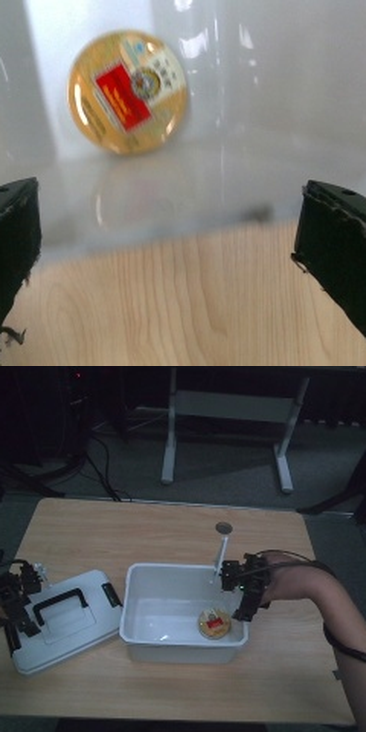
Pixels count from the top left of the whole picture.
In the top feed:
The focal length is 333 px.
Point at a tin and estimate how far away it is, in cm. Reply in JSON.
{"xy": [128, 92], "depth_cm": 18.7}
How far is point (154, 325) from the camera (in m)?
0.269
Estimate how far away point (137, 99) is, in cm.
18.8
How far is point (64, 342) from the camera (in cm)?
26.1
